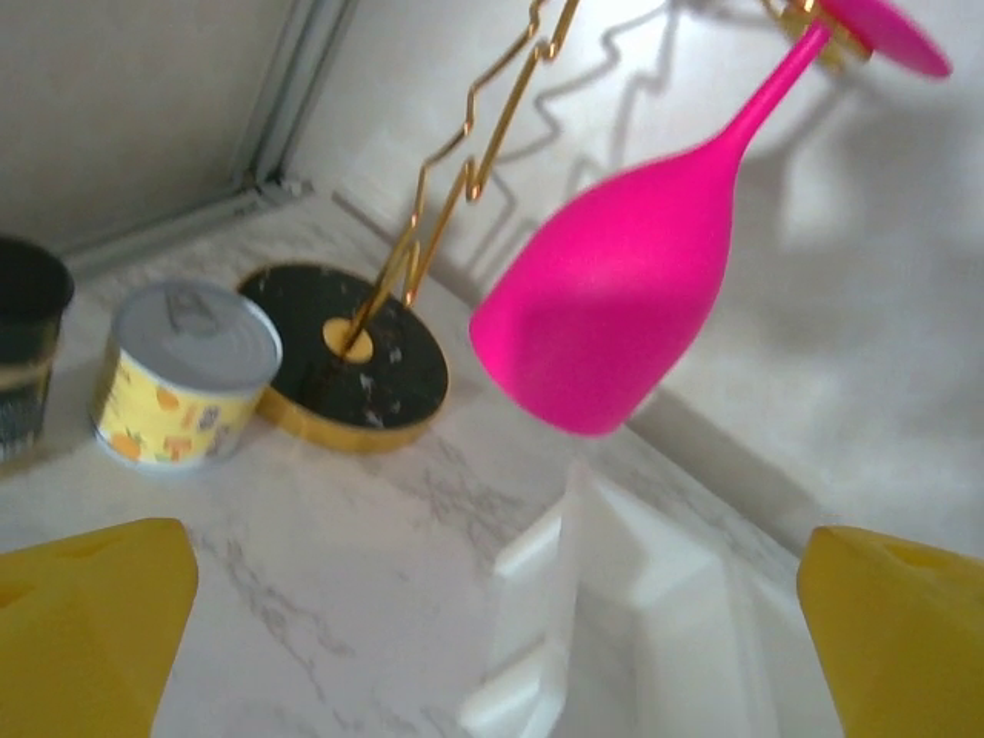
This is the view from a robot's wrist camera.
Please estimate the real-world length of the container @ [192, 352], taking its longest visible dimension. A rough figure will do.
95 mm
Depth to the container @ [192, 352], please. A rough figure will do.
275 mm
